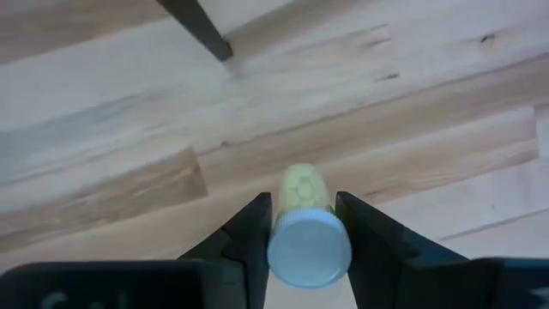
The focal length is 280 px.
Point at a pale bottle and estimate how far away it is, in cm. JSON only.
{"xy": [306, 232], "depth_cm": 8.3}
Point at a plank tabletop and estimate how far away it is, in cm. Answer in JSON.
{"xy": [104, 146], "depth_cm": 20.9}
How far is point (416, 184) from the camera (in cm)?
22.1
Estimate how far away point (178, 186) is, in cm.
21.5
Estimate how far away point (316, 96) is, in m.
0.21
